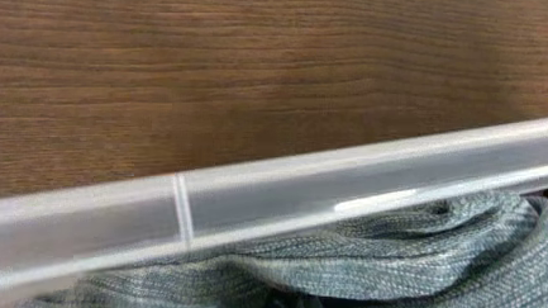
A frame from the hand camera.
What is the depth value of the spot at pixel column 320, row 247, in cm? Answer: 11.4
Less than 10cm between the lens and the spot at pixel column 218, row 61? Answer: no
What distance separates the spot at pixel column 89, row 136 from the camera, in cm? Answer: 18.0
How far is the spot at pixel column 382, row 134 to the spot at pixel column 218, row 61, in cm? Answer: 8.9
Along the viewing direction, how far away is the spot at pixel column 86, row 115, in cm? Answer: 18.1
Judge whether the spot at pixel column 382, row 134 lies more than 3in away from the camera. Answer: yes
